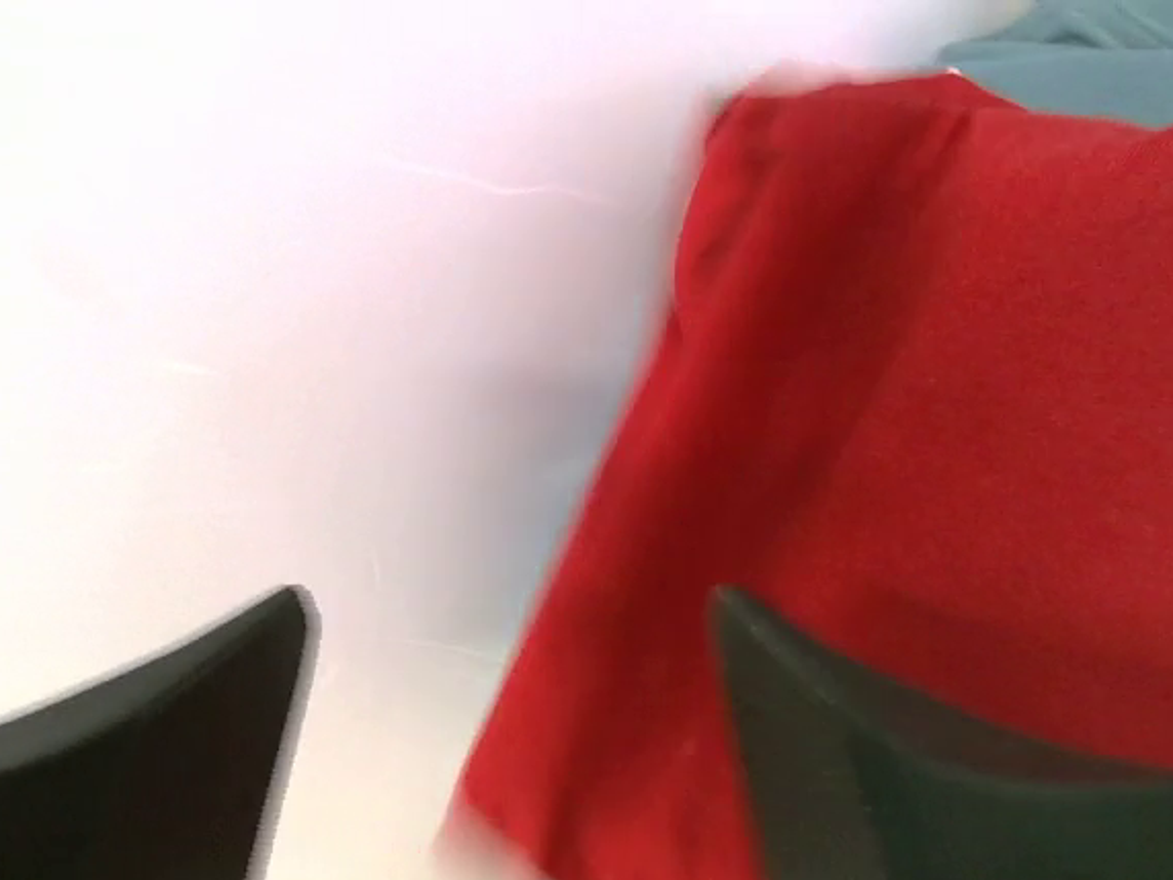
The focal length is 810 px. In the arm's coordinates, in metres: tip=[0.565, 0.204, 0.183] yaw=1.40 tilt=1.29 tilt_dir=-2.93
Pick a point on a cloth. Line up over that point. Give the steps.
Cloth: at (1112, 60)
Going straight down, the gripper lands at: (673, 603)
Offset right in the picture ≈ 0.073 m
Offset up in the picture ≈ 0.137 m
Picture right, in the arm's axes = (cos(yaw), sin(yaw)) = (cos(1.40), sin(1.40)) = (0.170, 0.985)
Picture up, in the arm's axes = (-sin(yaw), cos(yaw)) = (-0.985, 0.170)
Move = offset right × picture right + offset up × picture up = 0.073 × (0.170, 0.985) + 0.137 × (-0.985, 0.170) = (-0.123, 0.095) m
Goal = tip + move = (0.565, 0.204) + (-0.123, 0.095) = (0.442, 0.299) m
Length of the move = √((-0.123)² + 0.095²) = 0.155 m
Already lined up (within 0.02 m)? 0.155 ≥ 0.02, so no
